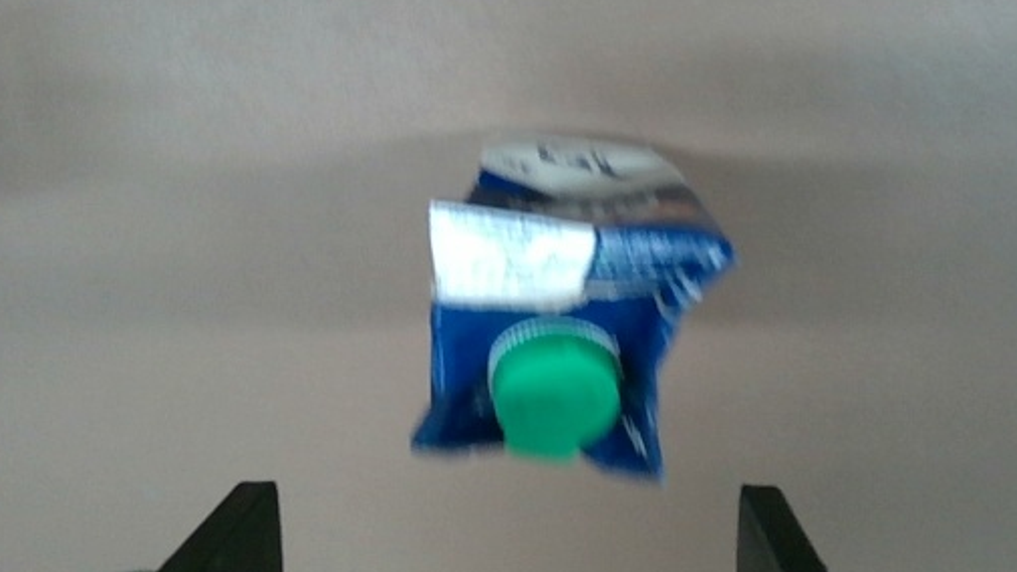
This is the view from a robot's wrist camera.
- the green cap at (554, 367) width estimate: 30 millimeters.
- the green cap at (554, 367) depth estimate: 179 millimeters.
